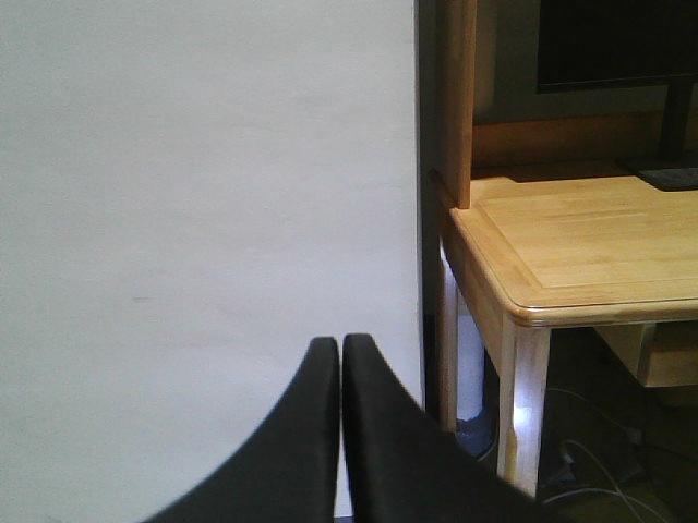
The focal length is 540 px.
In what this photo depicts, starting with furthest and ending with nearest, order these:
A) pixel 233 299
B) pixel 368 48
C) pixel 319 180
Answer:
pixel 233 299, pixel 319 180, pixel 368 48

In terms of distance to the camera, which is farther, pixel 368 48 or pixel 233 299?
pixel 233 299

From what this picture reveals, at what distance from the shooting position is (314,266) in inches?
33.28

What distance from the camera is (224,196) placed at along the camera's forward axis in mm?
802

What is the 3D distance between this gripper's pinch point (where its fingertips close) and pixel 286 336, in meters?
0.788

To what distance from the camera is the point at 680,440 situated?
129.1cm

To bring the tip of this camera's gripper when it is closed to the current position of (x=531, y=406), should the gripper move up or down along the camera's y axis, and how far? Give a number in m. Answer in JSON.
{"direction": "down", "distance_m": 0.155}

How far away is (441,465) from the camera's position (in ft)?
0.231

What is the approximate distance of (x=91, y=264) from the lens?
33.19 inches

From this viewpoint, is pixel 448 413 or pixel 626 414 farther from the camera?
pixel 626 414

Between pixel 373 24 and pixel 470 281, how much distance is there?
36.5cm

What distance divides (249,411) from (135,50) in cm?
60.9

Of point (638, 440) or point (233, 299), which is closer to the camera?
point (233, 299)

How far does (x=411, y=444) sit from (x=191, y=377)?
2.984ft

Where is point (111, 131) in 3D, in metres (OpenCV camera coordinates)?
(-0.317, -0.151, 0.764)

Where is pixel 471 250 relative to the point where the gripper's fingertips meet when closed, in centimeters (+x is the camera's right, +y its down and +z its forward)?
(17.1, -1.6, 57.4)

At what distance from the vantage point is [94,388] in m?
0.935

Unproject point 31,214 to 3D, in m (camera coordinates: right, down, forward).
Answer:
(-0.457, -0.037, 0.812)

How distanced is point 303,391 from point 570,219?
0.724 meters

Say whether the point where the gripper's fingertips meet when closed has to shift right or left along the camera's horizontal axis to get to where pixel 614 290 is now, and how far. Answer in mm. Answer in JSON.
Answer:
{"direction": "right", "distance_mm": 283}

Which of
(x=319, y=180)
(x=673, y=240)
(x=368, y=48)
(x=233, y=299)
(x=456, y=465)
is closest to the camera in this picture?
(x=456, y=465)

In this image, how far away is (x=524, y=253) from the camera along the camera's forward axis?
65.3 centimetres

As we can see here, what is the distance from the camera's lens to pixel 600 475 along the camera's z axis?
47.95 inches

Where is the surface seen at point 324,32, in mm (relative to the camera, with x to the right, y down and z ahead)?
(-18, -274, 721)

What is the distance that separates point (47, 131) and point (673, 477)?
1400 mm

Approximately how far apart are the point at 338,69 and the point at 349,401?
0.690 metres

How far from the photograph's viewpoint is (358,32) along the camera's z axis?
0.721m
